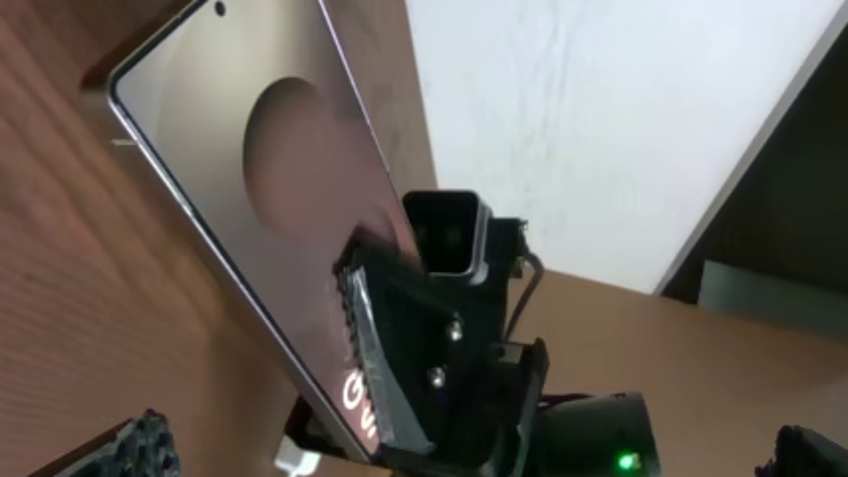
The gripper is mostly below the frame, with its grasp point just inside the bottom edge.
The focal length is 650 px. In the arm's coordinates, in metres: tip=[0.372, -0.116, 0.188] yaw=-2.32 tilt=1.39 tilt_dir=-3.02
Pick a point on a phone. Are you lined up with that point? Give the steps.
Phone: pixel (225, 90)
Where the gripper would land if it went straight down: left of the picture
Error right in the picture ≈ 0.066 m
Error up in the picture ≈ -0.023 m
Picture right, in the arm's axes = (cos(yaw), sin(yaw)) = (cos(-2.32), sin(-2.32)) = (-0.681, -0.732)
Picture up, in the arm's axes = (-sin(yaw), cos(yaw)) = (0.732, -0.681)
Move = error right × picture right + error up × picture up = 0.066 × (-0.681, -0.732) + (-0.023) × (0.732, -0.681) = (-0.062, -0.033) m
Target = tip + move = (0.372, -0.116) + (-0.062, -0.033) = (0.310, -0.149) m
Length of the move = √((-0.062)² + (-0.033)²) = 0.070 m
Lined up (within 0.02 m)? 0.070 ≥ 0.02, so no
